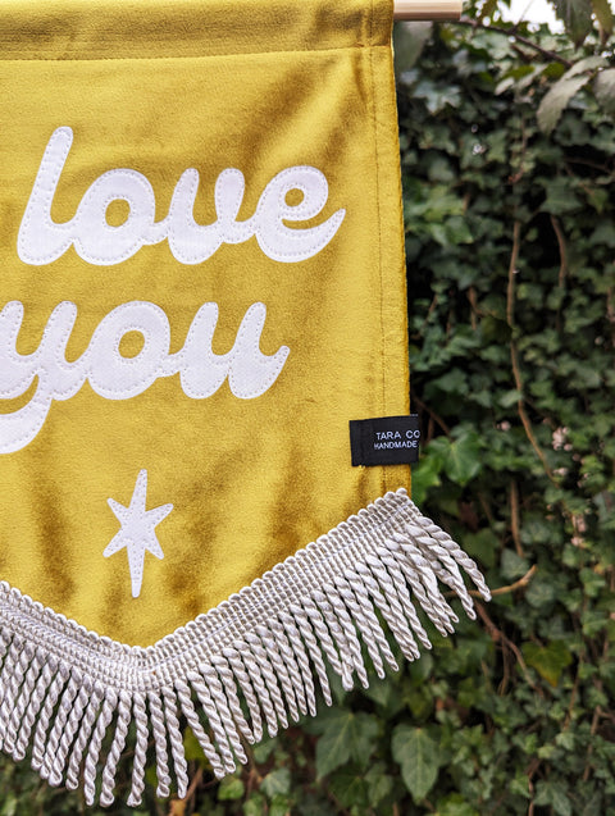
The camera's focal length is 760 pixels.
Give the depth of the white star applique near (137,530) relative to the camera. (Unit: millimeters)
391 millimeters
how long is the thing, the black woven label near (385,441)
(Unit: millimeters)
36 millimeters
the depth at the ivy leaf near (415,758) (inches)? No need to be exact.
22 inches
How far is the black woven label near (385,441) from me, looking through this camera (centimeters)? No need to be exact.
40 centimeters
